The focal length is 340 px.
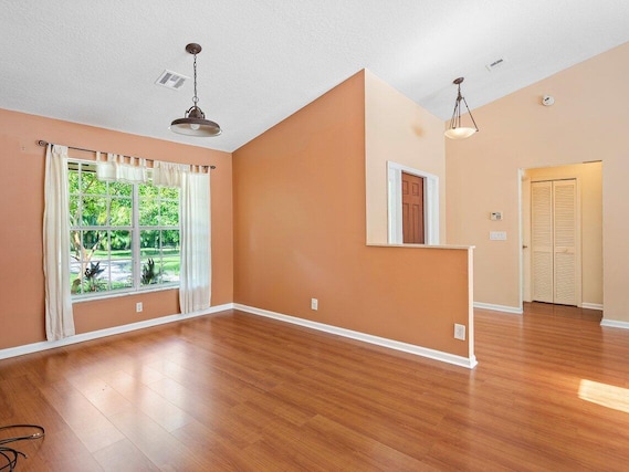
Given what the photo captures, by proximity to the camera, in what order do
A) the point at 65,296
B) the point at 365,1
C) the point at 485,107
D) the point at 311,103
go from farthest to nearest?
the point at 485,107 > the point at 311,103 > the point at 65,296 > the point at 365,1

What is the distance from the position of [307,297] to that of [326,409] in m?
2.07

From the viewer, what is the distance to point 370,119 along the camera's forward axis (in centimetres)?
386

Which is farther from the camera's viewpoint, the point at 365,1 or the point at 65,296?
the point at 65,296

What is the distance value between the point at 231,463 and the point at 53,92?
3592 millimetres

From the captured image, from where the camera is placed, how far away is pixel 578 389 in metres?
2.67

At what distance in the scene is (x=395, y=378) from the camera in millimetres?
2843

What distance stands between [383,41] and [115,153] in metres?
3.30

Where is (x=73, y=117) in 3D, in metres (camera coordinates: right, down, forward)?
(-2.67, -1.31, 3.59)

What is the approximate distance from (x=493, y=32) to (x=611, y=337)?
11.8 ft

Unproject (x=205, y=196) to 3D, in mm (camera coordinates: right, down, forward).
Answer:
(-1617, -585, 4864)

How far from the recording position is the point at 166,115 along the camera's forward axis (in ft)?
12.7

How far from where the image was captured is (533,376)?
2.90 metres

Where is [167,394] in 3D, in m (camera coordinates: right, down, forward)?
(-1.14, 1.22, 2.54)

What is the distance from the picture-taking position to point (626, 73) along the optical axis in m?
4.27

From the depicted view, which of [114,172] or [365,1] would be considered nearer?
[365,1]

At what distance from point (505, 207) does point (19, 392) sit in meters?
6.03

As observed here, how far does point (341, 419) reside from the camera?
7.30 feet

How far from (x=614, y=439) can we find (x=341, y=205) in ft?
9.52

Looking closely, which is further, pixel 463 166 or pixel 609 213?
pixel 463 166

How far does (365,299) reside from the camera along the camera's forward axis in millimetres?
3815

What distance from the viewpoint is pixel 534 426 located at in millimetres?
2174

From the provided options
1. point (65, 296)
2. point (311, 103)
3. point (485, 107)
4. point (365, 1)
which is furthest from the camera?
point (485, 107)
